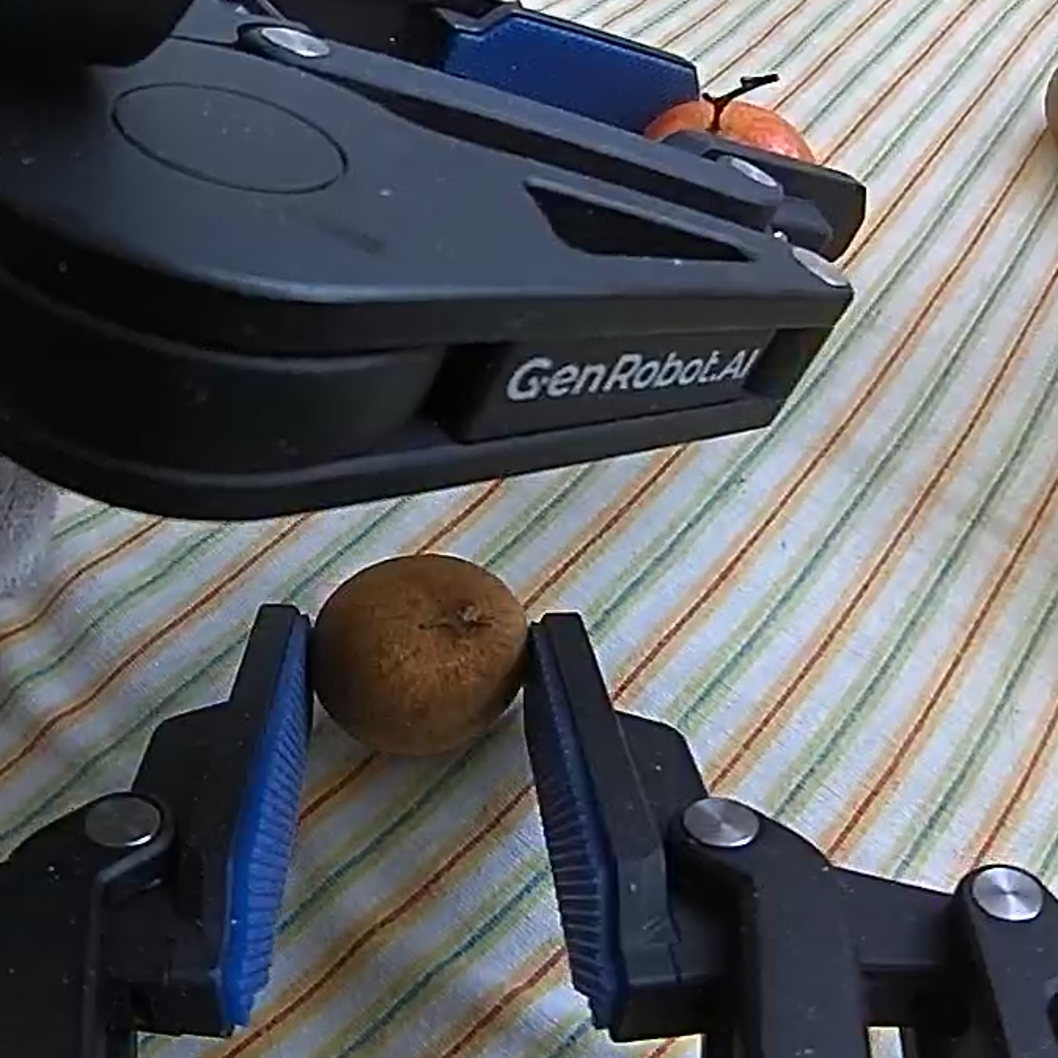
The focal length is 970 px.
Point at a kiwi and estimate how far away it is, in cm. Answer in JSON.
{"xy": [422, 639], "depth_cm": 11.0}
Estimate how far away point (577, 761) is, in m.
0.089
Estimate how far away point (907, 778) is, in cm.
11.2
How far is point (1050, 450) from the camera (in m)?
0.142
